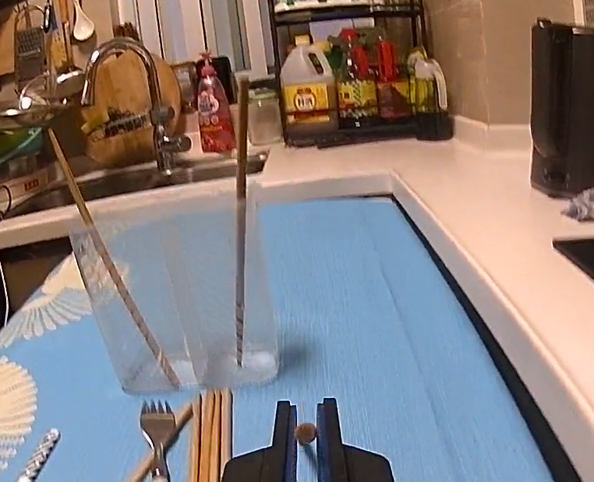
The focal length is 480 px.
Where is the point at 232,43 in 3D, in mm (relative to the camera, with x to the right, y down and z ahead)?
(-199, -619, 1397)

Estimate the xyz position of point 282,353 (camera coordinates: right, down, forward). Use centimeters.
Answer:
(-1.3, 9.9, 41.4)

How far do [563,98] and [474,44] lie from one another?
41.9 cm

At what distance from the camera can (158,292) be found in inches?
14.08

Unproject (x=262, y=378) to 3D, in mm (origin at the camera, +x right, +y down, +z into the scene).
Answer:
(-29, 111, 378)

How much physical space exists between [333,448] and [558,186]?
24.55 inches

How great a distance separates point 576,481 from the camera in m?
0.22

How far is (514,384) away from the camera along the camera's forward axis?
32.8 cm

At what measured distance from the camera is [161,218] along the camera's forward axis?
0.33m

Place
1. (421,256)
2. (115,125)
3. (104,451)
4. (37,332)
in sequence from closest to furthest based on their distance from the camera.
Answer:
(104,451) < (37,332) < (421,256) < (115,125)

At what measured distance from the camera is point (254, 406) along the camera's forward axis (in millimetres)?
350

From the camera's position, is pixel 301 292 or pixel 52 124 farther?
pixel 52 124

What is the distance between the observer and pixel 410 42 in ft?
4.02

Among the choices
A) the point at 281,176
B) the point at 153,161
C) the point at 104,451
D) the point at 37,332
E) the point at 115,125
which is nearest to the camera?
the point at 104,451

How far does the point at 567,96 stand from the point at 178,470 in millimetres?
605

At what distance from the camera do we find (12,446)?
319 millimetres

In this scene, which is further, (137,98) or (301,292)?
(137,98)

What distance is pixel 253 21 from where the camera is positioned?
4.424ft

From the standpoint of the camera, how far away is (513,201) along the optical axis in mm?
596

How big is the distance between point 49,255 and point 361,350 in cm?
72.0

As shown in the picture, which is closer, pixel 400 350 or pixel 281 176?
pixel 400 350

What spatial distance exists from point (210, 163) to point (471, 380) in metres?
1.02

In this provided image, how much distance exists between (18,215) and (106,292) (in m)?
0.82
